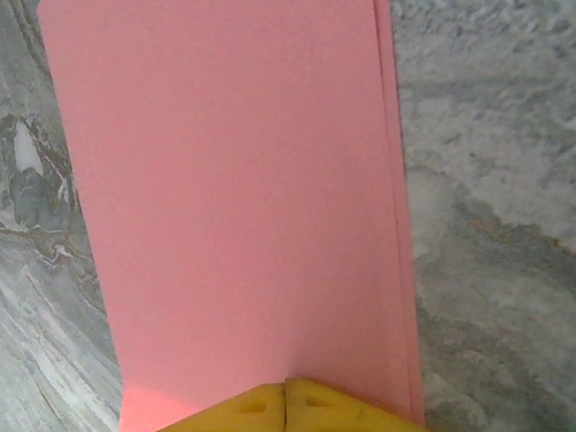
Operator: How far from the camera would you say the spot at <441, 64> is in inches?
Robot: 2.5 inches.
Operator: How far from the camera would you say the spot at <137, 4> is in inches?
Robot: 3.9 inches.
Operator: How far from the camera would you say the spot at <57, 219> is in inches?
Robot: 5.9 inches.
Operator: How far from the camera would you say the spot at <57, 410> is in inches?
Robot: 7.3 inches.
